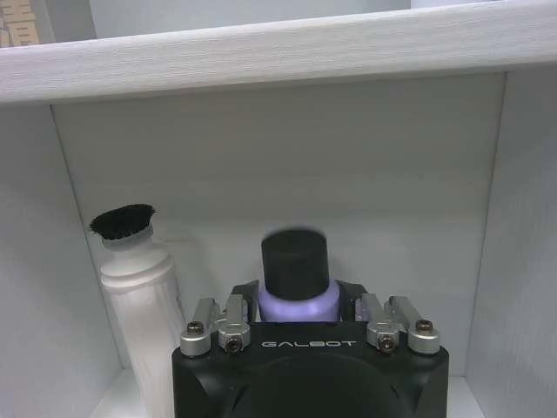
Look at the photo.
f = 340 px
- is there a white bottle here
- Yes
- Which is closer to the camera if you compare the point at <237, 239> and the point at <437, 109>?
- The point at <437, 109>
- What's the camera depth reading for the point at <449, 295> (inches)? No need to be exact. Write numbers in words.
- Nine inches
